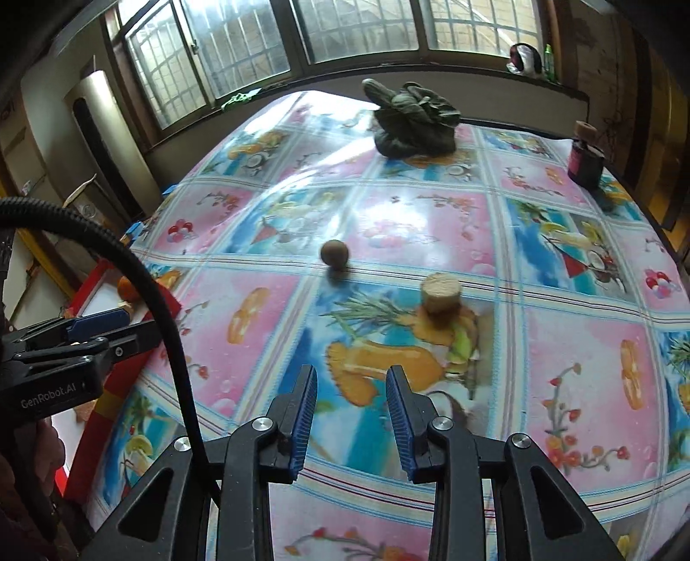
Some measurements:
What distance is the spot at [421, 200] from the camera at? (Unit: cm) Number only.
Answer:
25.0
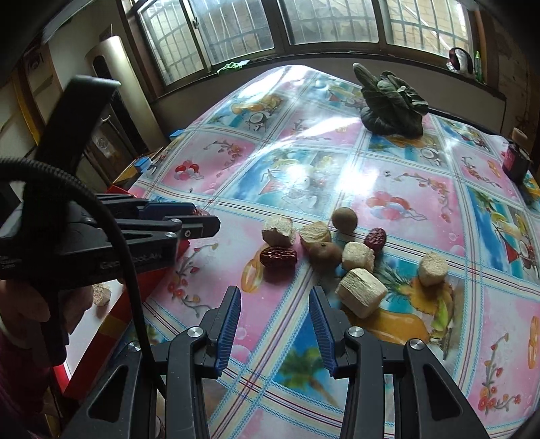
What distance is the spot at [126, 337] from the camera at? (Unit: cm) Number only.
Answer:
15.7
